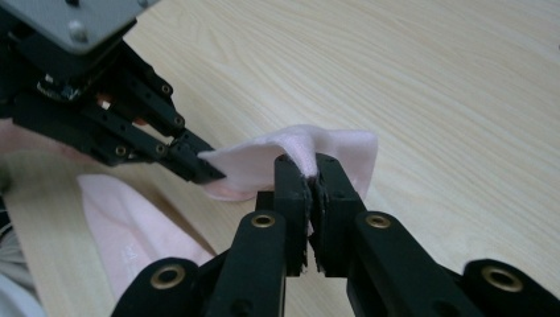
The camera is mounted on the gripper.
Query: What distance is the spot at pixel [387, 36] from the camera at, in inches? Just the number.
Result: 12.7
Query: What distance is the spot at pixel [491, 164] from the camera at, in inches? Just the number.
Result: 9.3
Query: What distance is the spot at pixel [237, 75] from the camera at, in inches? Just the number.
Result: 12.0
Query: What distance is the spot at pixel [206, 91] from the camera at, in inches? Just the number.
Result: 11.6
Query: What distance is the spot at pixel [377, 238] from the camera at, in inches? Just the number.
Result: 2.5
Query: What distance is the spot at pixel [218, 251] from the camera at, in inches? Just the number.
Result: 8.4
